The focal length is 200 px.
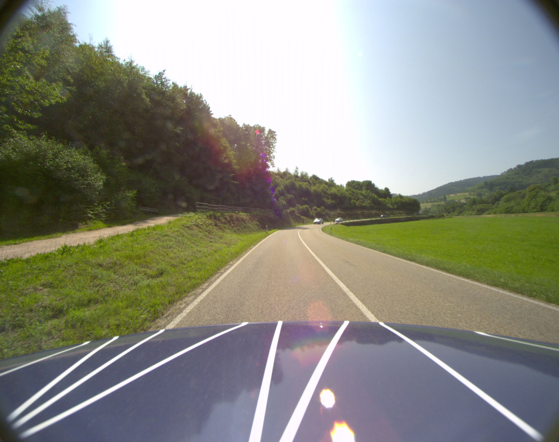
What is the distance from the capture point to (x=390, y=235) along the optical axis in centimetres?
3041

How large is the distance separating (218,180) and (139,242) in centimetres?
3245

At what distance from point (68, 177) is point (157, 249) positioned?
5954mm

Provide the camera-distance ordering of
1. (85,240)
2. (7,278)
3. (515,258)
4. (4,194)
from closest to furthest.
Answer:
(7,278)
(85,240)
(4,194)
(515,258)

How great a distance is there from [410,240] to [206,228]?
21.0m

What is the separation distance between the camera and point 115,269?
15.6ft

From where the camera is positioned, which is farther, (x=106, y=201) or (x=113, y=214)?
(x=106, y=201)

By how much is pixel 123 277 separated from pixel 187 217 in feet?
38.5

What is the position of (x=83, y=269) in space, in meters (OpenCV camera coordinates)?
(-4.48, 1.06, 4.47)

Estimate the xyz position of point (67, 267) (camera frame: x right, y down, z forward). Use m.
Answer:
(-4.83, 1.00, 4.46)

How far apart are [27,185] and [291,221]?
158 feet

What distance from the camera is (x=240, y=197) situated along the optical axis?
4560 cm

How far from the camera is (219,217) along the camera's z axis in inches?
807

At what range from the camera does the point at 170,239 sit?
8.99 metres

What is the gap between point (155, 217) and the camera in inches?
595

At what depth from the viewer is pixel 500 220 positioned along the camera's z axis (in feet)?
147

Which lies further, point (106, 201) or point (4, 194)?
point (106, 201)

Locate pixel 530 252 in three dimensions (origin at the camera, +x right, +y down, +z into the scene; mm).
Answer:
(14446, 1680, 11365)

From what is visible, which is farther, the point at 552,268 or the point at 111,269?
the point at 552,268

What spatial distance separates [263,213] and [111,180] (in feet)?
108

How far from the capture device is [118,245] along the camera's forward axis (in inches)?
250

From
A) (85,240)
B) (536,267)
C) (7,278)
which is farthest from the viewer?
(536,267)

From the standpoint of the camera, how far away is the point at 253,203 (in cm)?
4998
